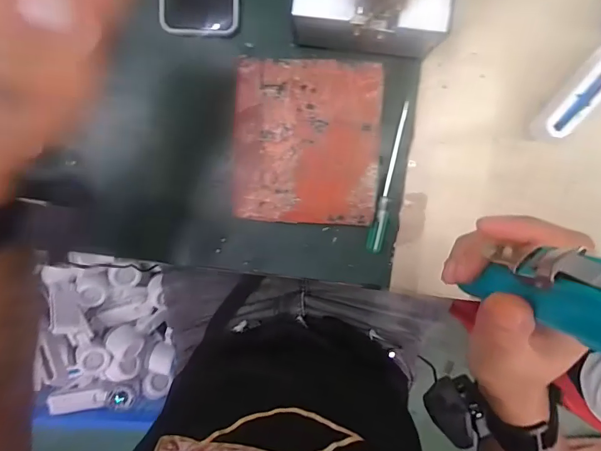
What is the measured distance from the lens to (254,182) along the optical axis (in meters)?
0.372

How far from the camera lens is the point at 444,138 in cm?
40.2

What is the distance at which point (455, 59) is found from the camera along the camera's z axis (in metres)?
0.392

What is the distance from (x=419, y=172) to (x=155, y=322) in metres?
0.612

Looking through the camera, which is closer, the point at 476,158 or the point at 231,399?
the point at 476,158

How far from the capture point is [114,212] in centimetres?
41.5

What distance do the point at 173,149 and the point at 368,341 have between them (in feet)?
1.123

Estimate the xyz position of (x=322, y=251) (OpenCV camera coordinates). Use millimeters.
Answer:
(22, 27, 418)

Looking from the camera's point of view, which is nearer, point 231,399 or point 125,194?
point 125,194

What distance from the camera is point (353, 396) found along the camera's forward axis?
1.703ft

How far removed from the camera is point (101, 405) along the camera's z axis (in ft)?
2.643

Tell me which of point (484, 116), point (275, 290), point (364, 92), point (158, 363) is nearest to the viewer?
point (364, 92)

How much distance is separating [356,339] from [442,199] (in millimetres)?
232

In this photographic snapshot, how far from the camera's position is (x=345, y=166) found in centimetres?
37.4

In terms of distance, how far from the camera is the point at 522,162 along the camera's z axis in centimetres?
40.3

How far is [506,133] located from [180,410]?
18.85 inches

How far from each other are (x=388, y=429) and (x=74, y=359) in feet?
1.984

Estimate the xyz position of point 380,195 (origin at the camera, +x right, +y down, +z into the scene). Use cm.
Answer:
(7.8, -3.0, 40.3)

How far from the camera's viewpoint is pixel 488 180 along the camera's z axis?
402 mm

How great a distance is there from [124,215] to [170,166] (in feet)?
0.268

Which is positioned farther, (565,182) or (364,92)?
(565,182)

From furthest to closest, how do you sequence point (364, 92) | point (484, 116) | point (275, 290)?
point (275, 290) > point (484, 116) > point (364, 92)

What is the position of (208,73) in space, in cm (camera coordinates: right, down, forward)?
(-10.9, -18.1, 48.9)
